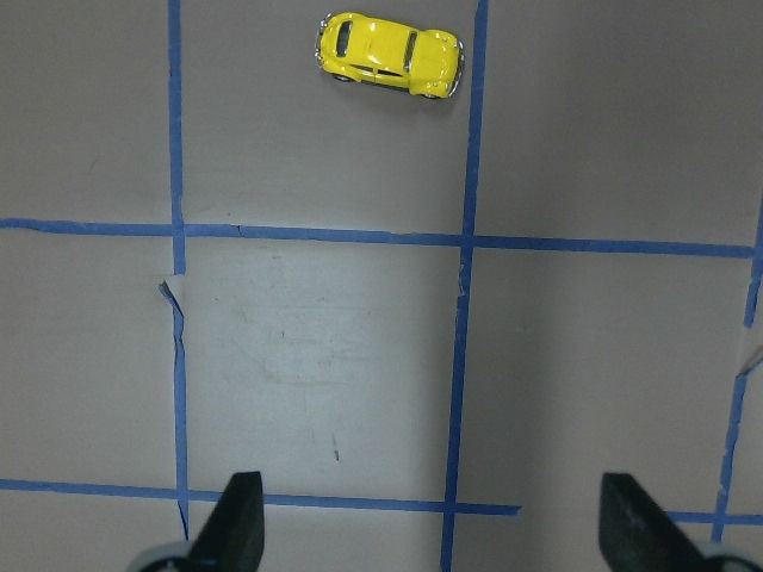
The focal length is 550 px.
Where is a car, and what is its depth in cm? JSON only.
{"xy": [359, 48], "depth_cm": 41.2}
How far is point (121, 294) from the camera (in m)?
0.48
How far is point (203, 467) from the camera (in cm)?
50.0
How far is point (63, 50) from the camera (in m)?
0.45
